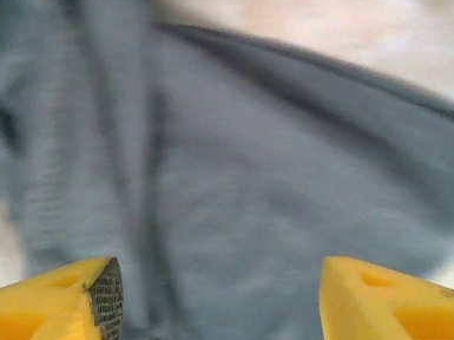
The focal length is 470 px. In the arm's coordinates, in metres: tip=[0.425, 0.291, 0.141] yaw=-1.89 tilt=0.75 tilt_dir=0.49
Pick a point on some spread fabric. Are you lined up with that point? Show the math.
Spread fabric: at (264, 194)
Going straight down, the gripper lands at: (383, 195)
Gap right in the image ≈ -0.057 m
Gap up in the image ≈ -0.004 m
Image right, in the arm's axes = (cos(yaw), sin(yaw)) = (cos(-1.89), sin(-1.89)) = (-0.314, -0.949)
Image up, in the arm's axes = (-sin(yaw), cos(yaw)) = (0.949, -0.314)
Move = gap right · image right + gap up · image up = -0.057 · (-0.314, -0.949) + (-0.004) · (0.949, -0.314) = (0.014, 0.055) m
New position = tip + move = (0.425, 0.291) + (0.014, 0.055) = (0.439, 0.346) m
Distance to move = √(0.014² + 0.055²) = 0.057 m
Lined up (within 0.02 m)? 0.057 ≥ 0.02, so no
